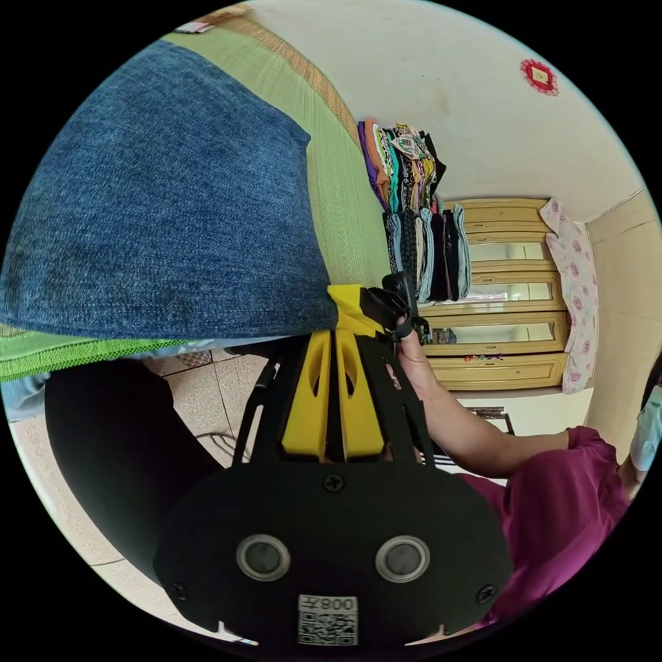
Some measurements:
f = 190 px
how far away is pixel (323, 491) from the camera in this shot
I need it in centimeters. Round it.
4cm

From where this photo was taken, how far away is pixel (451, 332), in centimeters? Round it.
213cm

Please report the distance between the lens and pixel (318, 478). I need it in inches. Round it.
2in

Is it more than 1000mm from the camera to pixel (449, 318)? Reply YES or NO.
YES

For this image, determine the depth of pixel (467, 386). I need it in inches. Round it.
81in

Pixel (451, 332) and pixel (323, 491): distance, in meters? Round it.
2.52m

